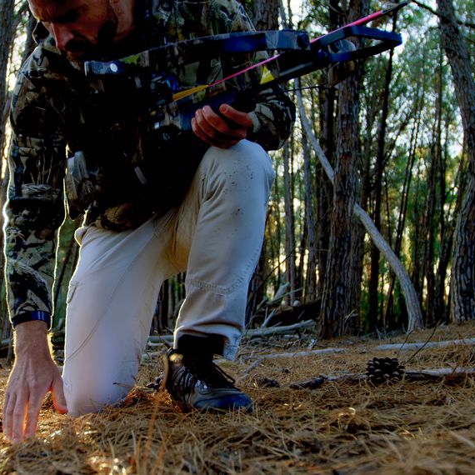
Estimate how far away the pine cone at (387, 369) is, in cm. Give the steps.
Opposite edges: (365, 370), (404, 370)
True size ≈ 12.6 cm
Size in pixels = 404 − 365 = 39 px
Focal length ≈ 570 px
Distance = focal length × true size ÷ size in pixels = 570 × 12.6 ÷ 39 = 184.2 cm
